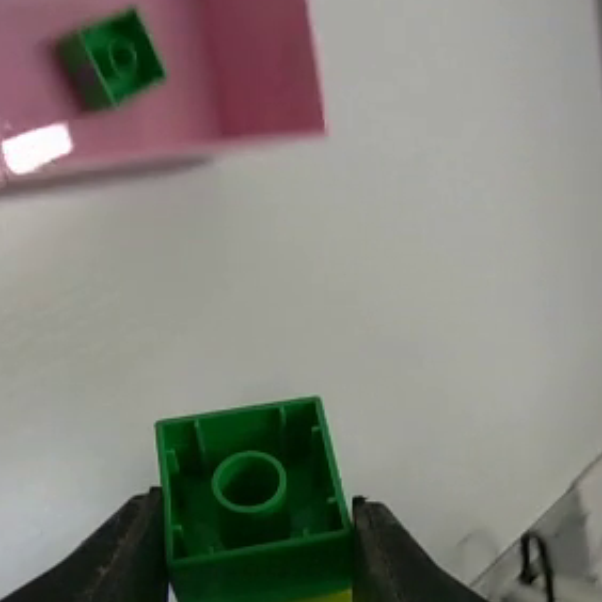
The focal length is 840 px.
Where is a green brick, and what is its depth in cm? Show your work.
Location: (112, 62)
Endpoints: (71, 79), (151, 43)
Span in the image = sqrt((151 - 71)^2 + (79 - 43)^2) = 88 px
Actual span: about 3.6 cm
Distance = focal length * actual span / span in the image = 840 * 3.6 / 88 = 34.4 cm
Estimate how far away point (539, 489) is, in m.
0.637
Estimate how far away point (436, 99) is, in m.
0.514
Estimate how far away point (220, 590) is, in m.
0.145
